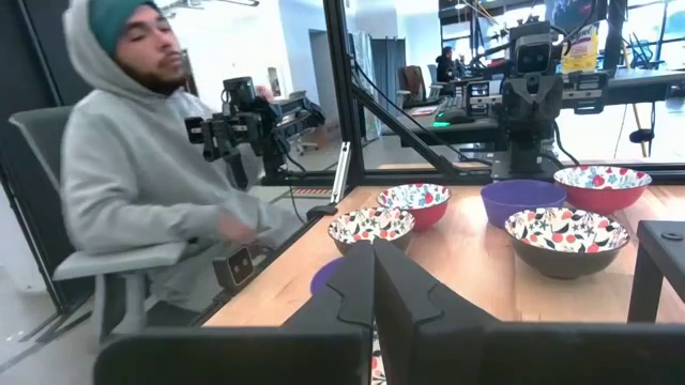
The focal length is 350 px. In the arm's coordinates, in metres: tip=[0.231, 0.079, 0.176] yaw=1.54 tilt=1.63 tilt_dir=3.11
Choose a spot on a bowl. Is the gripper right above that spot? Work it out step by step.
Bowl: at (569, 241)
Going straight down, the gripper lands: below the picture
Offset right in the picture ~ 0.247 m
Offset up in the picture ~ 0.284 m
Picture right, in the arm's axes = (cos(yaw), sin(yaw)) = (cos(1.54), sin(1.54)) = (0.031, 1.000)
Picture up, in the arm's axes = (-sin(yaw), cos(yaw)) = (-1.000, 0.031)
Move = offset right * picture right + offset up * picture up = 0.247 * (0.031, 1.000) + 0.284 * (-1.000, 0.031) = (-0.276, 0.256) m
Goal = tip + move = (0.231, 0.079) + (-0.276, 0.256) = (-0.045, 0.335) m
Length of the move = sqrt((-0.276)**2 + 0.256**2) = 0.376 m
Lined up (within 0.02 m)? 0.376 >= 0.02, so no
